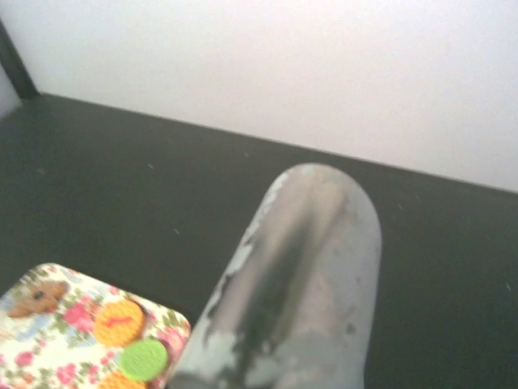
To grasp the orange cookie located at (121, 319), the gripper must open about 5 cm.
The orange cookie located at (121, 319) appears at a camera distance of 36 cm.
